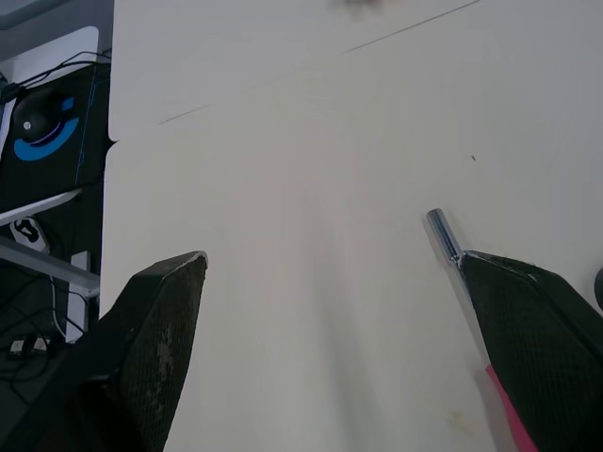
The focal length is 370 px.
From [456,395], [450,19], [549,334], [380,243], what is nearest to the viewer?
[549,334]

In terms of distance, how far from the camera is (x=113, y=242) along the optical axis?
0.976ft

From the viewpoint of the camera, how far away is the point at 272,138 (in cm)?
29.9

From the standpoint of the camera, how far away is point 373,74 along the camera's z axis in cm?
30.1

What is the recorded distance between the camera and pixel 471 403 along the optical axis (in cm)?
18.2

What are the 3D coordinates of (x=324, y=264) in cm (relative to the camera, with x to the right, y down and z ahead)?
(1.4, 2.5, 23.8)

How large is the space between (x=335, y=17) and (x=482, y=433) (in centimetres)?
34.9

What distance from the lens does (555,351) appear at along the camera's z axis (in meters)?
0.065

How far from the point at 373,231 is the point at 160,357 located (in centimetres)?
18.5

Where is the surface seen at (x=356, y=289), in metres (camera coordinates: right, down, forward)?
(0.033, 0.039, 0.225)

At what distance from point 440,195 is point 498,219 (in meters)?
0.037

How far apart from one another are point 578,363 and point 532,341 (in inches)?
0.43

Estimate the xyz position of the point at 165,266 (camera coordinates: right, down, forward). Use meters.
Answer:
(-0.032, 0.010, 0.085)

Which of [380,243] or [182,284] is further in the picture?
[380,243]

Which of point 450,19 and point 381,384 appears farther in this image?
point 450,19

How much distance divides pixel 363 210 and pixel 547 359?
0.183m

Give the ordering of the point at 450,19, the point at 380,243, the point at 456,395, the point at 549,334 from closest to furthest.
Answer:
the point at 549,334, the point at 456,395, the point at 380,243, the point at 450,19

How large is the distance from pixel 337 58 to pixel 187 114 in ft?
0.481

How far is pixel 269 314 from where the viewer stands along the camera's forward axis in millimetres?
233

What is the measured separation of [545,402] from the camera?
68 mm

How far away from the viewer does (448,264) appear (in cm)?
21.4

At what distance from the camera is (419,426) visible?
18.5 centimetres

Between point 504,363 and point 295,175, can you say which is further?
point 295,175
